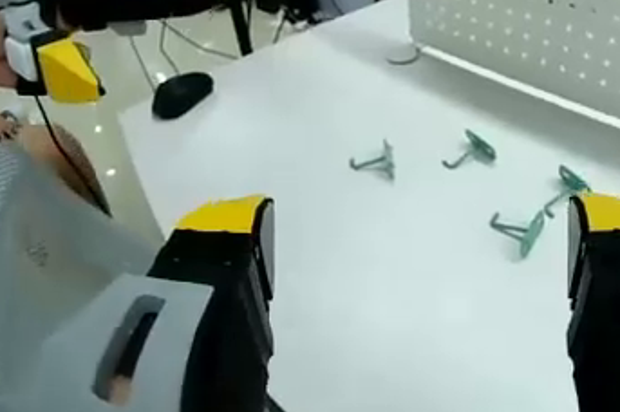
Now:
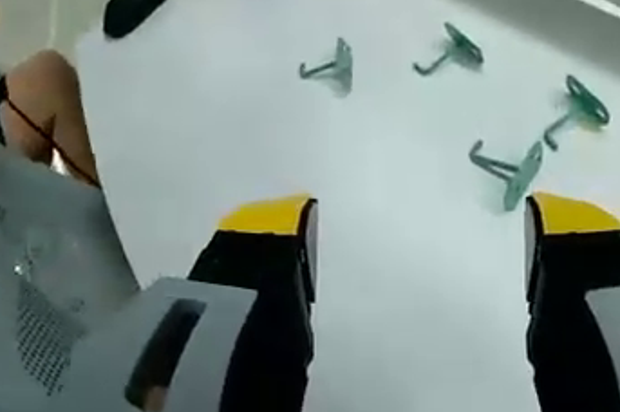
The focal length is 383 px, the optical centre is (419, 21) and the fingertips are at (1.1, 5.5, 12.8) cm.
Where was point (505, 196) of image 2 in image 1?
[520, 248]
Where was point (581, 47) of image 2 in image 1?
[572, 146]
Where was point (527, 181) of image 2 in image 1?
[534, 237]
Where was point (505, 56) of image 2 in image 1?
[512, 154]
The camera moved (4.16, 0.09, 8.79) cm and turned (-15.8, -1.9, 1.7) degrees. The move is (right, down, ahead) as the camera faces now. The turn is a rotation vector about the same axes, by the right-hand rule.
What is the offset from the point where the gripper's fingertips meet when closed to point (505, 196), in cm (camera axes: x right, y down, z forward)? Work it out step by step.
Match in image 1: (520, 248)
Lens distortion: too large to triangulate
Depth by eye: about 19.7 cm
Right of the camera: about 4.9 cm
Down from the camera: about 9.9 cm
From the fingertips = (right, down, depth) - fingertips = (4.9, 9.9, 19.7) - (1.1, 5.5, 12.8) = (3.8, 4.4, 6.9) cm
Between the fingers? no
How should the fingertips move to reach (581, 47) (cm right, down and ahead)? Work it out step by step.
Match in image 1: (572, 146)
Lens distortion: too large to triangulate
Depth by eye: about 29.2 cm
Right of the camera: about 13.2 cm
Down from the camera: about 2.1 cm
From the fingertips = (right, down, depth) - fingertips = (13.2, 2.1, 29.2) - (1.1, 5.5, 12.8) = (12.1, -3.4, 16.4) cm
Between the fingers? no
